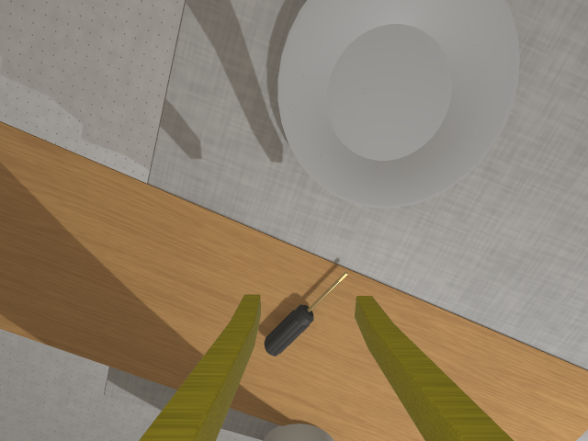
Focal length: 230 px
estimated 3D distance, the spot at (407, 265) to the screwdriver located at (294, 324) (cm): 12
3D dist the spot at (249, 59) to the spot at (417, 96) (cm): 13
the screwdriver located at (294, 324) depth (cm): 21
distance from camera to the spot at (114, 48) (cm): 90
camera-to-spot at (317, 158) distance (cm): 18
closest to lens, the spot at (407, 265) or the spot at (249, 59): spot at (249, 59)
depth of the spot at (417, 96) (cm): 18
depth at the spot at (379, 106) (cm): 18
